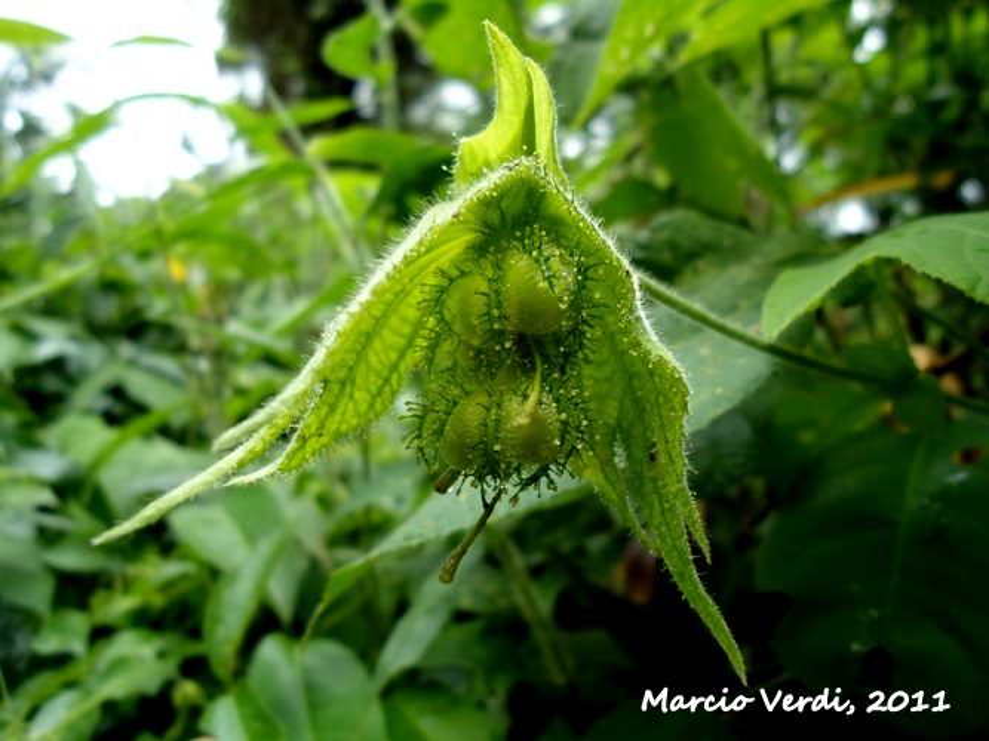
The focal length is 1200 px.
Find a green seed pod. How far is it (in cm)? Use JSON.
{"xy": [534, 295], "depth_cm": 10.0}
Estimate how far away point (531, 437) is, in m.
0.10
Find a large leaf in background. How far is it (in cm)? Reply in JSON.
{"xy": [715, 288], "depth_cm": 13.9}
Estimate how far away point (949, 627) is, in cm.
11.7
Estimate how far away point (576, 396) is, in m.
0.10
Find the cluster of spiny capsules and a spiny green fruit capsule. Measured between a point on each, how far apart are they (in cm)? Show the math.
Cluster of spiny capsules: pixel (506, 365), depth ≈ 10.3 cm
Spiny green fruit capsule: pixel (501, 432), depth ≈ 9.8 cm
Difference in the image plane ≈ 0.5 cm
Depth difference = 10.3 - 9.8 = 0.5 cm
Total distance = sqrt(difference in the image plane^2 + depth difference^2) = sqrt(0.5^2 + 0.5^2) = 0.7 cm
